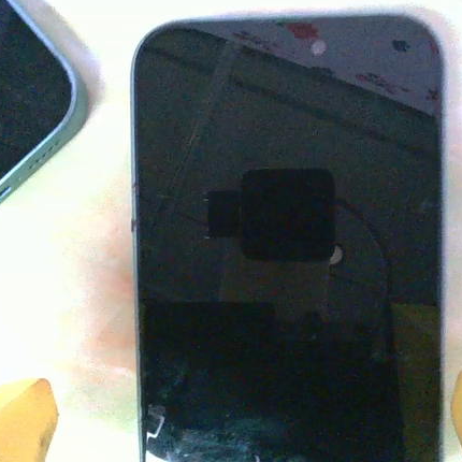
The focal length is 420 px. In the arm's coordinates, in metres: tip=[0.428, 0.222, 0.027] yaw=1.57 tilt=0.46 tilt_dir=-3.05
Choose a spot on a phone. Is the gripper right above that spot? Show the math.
Phone: at (287, 135)
Going straight down, the gripper lands at: (255, 376)
Gap right in the image ≈ 0.009 m
Gap up in the image ≈ 0.059 m
Image right, in the arm's axes = (cos(yaw), sin(yaw)) = (cos(1.57), sin(1.57)) = (0.001, 1.000)
Image up, in the arm's axes = (-sin(yaw), cos(yaw)) = (-1.000, 0.001)
Move = gap right × image right + gap up × image up = 0.009 × (0.001, 1.000) + 0.059 × (-1.000, 0.001) = (-0.059, 0.009) m
Goal = tip + move = (0.428, 0.222) + (-0.059, 0.009) = (0.369, 0.231) m
Length of the move = √((-0.059)² + 0.009²) = 0.060 m
Lined up (within 0.02 m)? 0.060 ≥ 0.02, so no
